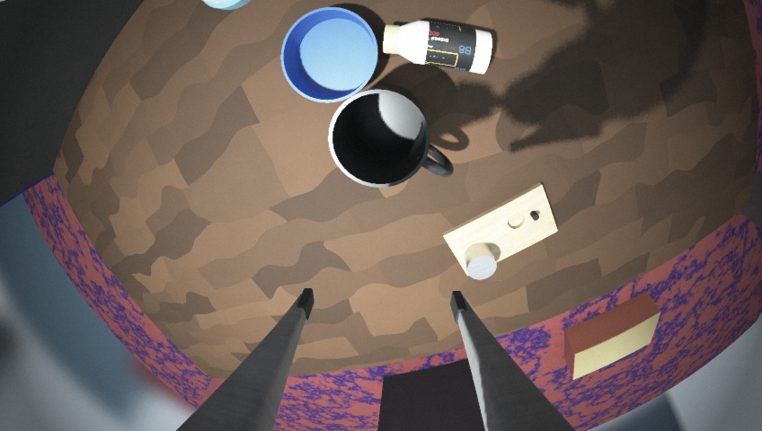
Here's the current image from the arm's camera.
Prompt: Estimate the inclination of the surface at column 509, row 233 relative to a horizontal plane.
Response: approx. 0°

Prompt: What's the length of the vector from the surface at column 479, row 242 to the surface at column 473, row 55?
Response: approx. 9.0 inches

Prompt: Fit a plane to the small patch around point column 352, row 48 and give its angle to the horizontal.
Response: approx. 0°

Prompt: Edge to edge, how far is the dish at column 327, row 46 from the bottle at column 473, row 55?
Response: approx. 0.2 inches

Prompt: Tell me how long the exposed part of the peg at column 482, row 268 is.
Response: approx. 1.1 inches

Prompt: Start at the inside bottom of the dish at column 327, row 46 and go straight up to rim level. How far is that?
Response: approx. 1.3 inches

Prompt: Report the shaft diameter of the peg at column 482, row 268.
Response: approx. 1.5 inches

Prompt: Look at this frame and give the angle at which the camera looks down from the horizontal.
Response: approx. 62°

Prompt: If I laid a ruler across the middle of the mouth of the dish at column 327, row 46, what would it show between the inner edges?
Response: approx. 3.6 inches

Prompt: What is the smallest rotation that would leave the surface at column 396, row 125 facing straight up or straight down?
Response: approx. 0°

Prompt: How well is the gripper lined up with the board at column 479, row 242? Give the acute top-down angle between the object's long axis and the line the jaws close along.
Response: approx. 34°

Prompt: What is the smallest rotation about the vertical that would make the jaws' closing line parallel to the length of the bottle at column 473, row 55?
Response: approx. 4°

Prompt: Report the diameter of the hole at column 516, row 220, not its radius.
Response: approx. 0.9 inches

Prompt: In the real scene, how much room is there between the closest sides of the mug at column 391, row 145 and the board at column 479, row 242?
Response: approx. 3.8 inches

